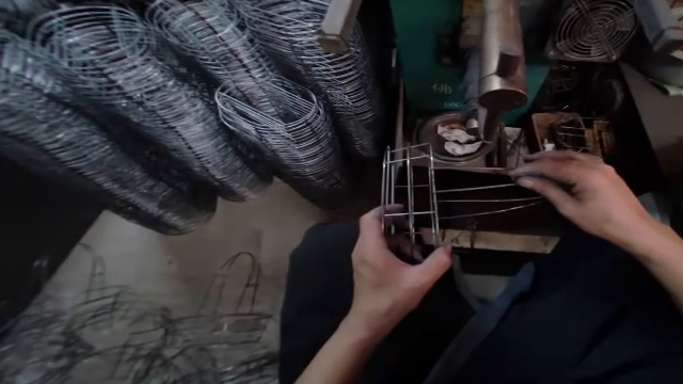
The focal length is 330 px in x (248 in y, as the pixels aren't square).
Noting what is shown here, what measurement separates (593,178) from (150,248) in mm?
1236

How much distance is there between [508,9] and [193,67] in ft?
1.975

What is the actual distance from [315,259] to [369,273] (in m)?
0.158

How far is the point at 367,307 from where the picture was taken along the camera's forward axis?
1.136 ft

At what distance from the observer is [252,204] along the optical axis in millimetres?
1217

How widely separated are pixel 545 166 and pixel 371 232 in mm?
191

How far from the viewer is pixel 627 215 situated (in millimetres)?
243

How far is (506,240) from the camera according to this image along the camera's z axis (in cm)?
82.4

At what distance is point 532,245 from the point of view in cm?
79.9

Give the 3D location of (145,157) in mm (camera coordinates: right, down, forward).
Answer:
(-432, -123, 963)

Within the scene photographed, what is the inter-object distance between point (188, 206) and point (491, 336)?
93.7cm

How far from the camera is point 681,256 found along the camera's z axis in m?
0.233

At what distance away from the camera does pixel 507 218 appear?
100.6 centimetres

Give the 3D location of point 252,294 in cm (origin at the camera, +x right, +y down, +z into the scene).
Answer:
(-20.3, 33.9, 113.7)

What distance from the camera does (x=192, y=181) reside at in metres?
1.121

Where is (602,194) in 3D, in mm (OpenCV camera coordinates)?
(218, 11, 245)

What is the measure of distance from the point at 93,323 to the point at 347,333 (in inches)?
33.57

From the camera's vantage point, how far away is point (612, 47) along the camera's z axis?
15.85 inches
